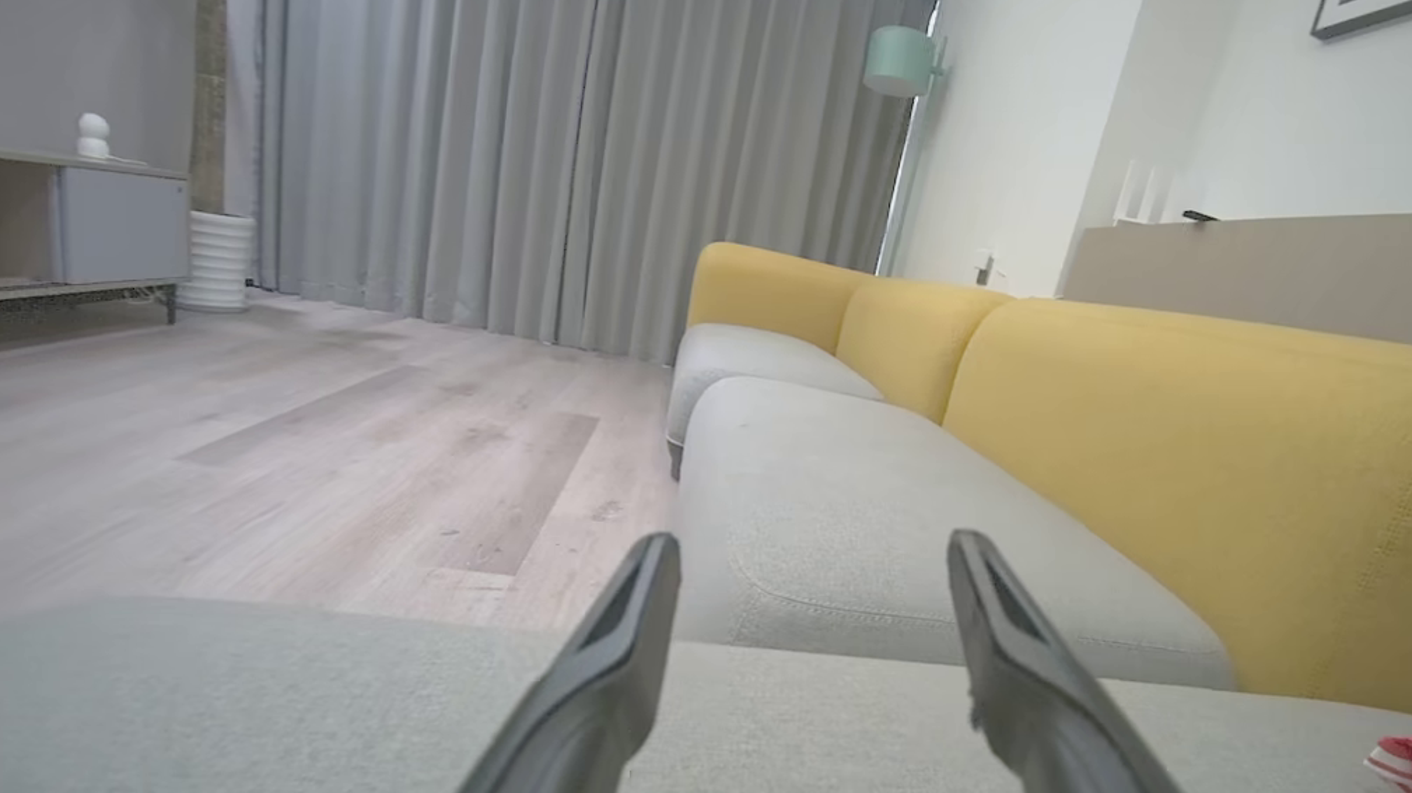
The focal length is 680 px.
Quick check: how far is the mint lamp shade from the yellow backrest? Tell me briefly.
Roughly 2.71 metres in a straight line.
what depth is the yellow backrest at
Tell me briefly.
0.80 metres from the camera.
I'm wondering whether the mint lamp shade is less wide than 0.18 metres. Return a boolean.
false
